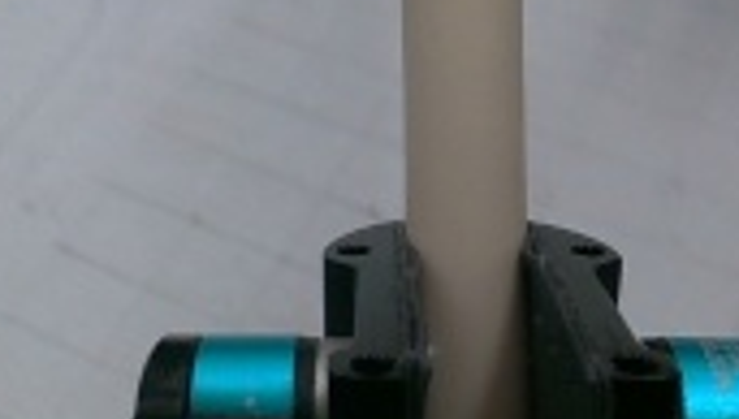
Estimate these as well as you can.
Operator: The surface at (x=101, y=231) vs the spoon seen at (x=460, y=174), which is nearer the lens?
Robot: The spoon seen at (x=460, y=174).
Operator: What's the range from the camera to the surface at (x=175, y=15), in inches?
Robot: 10.1 inches.
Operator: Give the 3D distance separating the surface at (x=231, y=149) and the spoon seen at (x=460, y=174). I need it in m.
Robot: 0.149 meters.
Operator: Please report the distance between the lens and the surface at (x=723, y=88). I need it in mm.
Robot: 237 millimeters.
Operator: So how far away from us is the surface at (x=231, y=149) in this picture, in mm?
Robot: 229 millimeters.
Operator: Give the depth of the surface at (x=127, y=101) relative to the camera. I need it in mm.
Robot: 239 millimeters.
